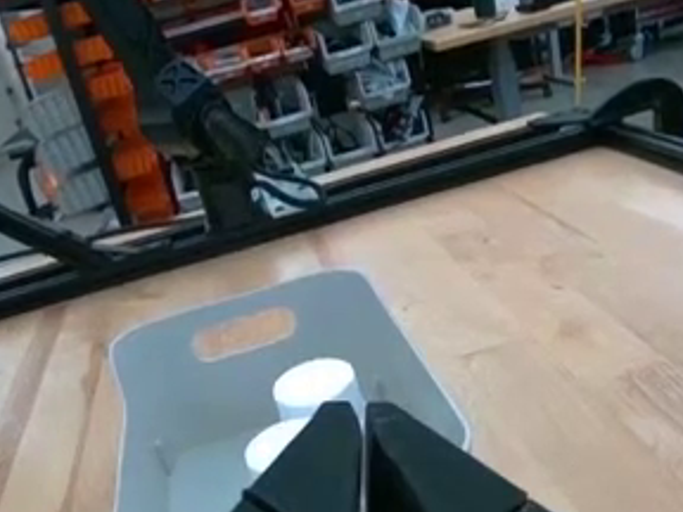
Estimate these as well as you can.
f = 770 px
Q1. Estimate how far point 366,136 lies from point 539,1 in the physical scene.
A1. Best guess: 71 cm.

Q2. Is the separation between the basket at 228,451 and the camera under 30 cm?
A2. Nope.

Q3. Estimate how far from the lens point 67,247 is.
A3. It's about 73 cm away.

